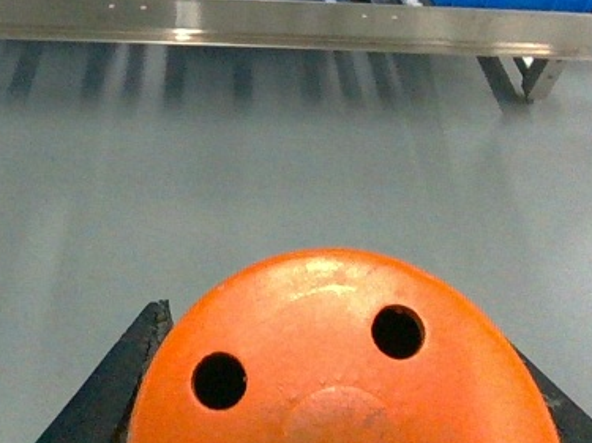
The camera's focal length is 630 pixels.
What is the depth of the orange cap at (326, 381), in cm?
7.1
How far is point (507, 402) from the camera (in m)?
0.066
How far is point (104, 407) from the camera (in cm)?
7.2
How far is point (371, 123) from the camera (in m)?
1.476
